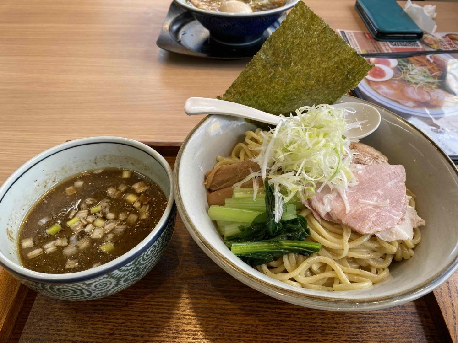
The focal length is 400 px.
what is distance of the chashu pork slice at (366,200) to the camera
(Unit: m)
0.30m
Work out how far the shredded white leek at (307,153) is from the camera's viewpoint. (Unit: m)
0.30m
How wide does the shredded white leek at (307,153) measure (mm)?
81mm
